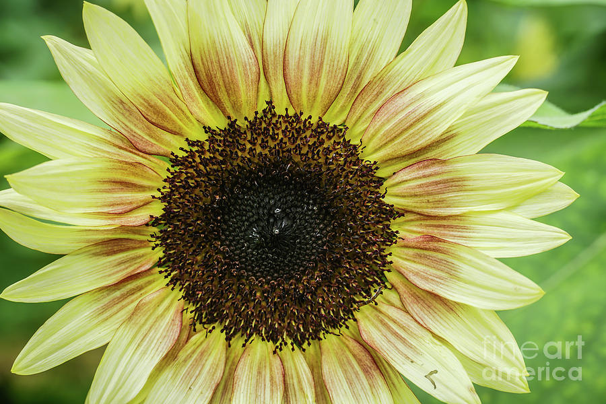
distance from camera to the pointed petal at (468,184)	241 millimeters
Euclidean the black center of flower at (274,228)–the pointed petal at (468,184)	61 millimeters
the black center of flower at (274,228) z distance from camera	261 millimeters
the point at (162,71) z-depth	242 millimeters
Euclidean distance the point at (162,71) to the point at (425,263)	94 millimeters
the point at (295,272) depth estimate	264 millimeters
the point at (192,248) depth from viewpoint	261 millimeters
